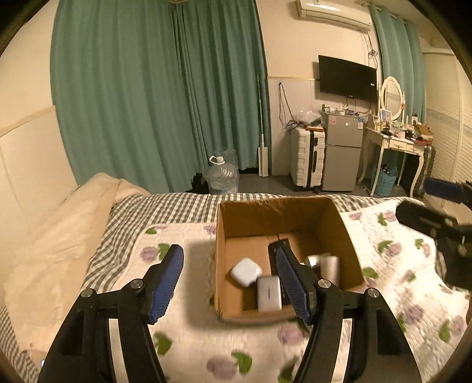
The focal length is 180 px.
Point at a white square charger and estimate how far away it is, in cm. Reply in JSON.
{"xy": [245, 271], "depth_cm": 30.5}
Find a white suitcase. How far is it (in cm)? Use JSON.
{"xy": [306, 155], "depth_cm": 153.2}
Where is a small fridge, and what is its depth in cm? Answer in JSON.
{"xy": [342, 153], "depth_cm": 145.3}
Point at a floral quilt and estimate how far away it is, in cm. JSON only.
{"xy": [183, 338], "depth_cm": 22.5}
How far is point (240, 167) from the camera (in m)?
2.227
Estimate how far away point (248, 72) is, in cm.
160.3
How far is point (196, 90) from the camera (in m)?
1.800
